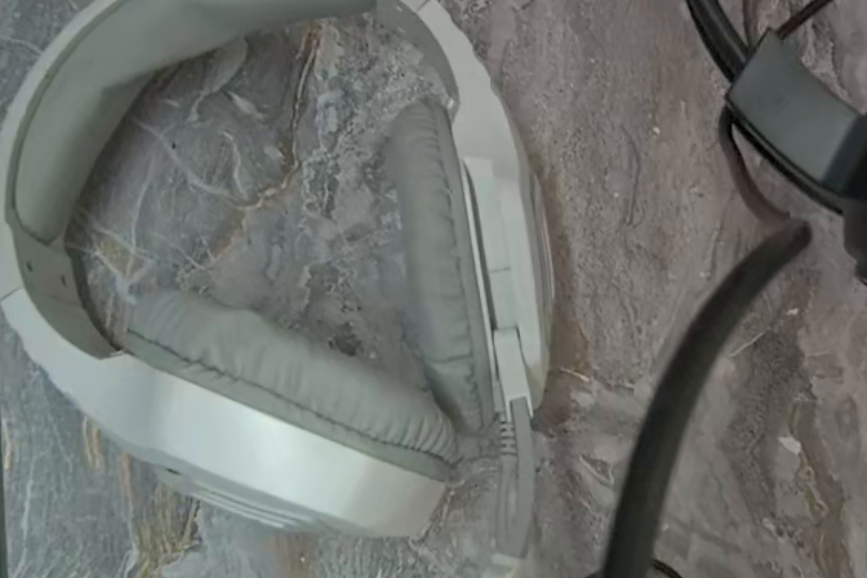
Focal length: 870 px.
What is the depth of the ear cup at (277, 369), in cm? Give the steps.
Physical size ≈ 10.8 cm
Edges: (133, 309), (455, 445)
Apparent size = √((455 − 133)² + (445 − 309)²) = 350 px
Distance = focal length × physical size / apparent size = 870 × 10.8 / 350 = 26.8 cm
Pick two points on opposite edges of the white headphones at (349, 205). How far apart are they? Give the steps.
Physical size ≈ 17.5 cm
Edges: (179, 489), (456, 28)
Apparent size = √((456 − 179)² + (489 − 28)²) = 538 px
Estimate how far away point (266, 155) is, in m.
0.367
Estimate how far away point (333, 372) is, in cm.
25.9
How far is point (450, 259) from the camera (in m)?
0.292
